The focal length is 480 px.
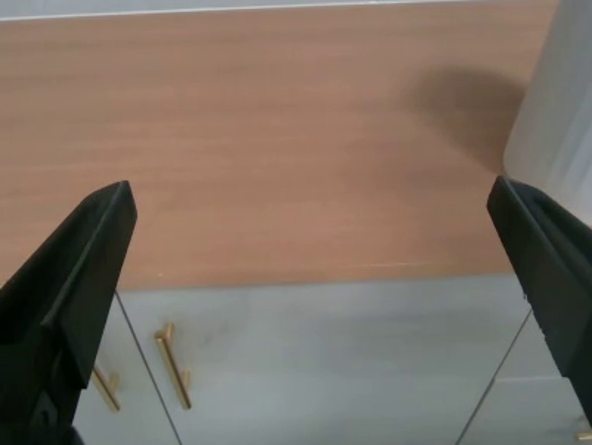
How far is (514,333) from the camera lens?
1.730ft

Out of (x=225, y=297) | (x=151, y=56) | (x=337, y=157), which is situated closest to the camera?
(x=225, y=297)

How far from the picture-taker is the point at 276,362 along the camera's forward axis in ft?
1.744

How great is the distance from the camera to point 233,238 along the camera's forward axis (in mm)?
435

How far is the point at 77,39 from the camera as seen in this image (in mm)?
747

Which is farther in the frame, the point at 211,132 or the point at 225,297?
the point at 211,132

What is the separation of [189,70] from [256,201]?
29.9cm

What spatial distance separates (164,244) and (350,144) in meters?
0.239

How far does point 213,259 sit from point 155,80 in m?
0.345

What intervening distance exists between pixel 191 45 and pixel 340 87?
25.9 centimetres

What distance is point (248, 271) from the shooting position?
1.345 ft

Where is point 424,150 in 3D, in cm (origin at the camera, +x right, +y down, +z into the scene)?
(14.2, -8.0, 53.6)

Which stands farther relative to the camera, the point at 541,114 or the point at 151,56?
the point at 151,56

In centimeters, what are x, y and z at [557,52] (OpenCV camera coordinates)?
(21.7, -14.1, 39.9)

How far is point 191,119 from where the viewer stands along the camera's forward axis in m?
0.578

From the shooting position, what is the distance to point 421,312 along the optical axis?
47.5cm

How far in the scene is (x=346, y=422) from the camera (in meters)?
0.692

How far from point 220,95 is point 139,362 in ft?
1.124

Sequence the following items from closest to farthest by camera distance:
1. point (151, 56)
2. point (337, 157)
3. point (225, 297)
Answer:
point (225, 297) → point (337, 157) → point (151, 56)

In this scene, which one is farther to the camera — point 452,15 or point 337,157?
point 452,15

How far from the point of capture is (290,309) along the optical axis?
1.459ft

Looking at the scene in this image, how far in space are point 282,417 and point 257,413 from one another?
0.135 feet

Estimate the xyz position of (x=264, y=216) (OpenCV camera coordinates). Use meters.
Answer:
(-0.030, -0.006, 0.456)
